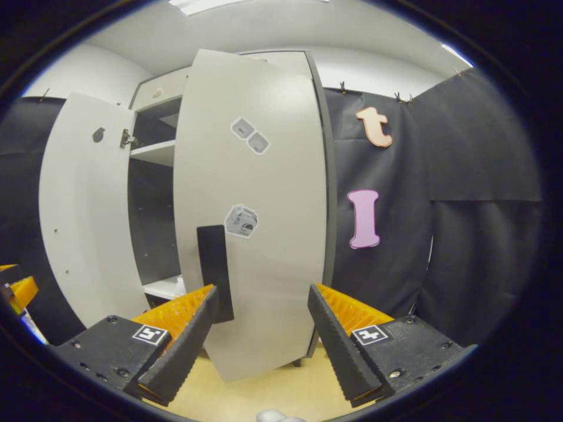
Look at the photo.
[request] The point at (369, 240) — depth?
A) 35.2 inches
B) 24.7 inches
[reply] A
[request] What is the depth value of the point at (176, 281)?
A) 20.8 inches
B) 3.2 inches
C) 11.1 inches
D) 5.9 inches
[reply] A
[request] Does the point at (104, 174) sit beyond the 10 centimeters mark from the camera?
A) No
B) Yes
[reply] B
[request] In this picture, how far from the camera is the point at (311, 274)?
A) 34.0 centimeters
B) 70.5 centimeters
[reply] A
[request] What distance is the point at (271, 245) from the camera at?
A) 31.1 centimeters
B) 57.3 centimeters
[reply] A
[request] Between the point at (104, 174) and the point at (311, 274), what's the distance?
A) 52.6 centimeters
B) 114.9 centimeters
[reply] A
